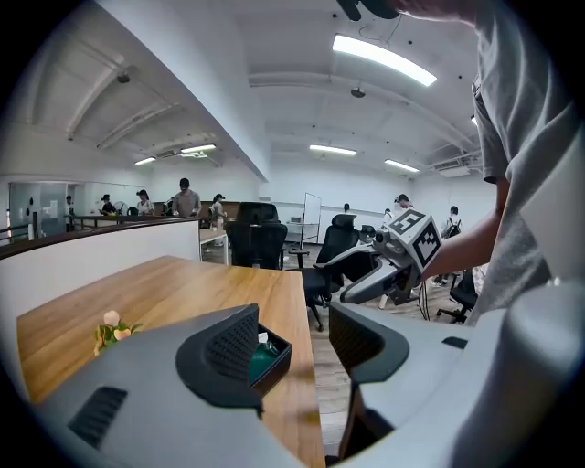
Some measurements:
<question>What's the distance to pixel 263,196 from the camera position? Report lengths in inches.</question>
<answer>around 177.3 inches</answer>
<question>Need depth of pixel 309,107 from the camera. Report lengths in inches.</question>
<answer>around 92.9 inches</answer>
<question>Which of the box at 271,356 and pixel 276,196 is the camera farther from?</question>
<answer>pixel 276,196</answer>
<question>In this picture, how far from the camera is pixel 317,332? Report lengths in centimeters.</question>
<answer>around 117.9 centimeters</answer>
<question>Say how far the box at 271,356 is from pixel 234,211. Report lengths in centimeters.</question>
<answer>around 490.4 centimeters</answer>
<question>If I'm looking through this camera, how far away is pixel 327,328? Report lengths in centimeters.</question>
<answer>around 122.4 centimeters</answer>
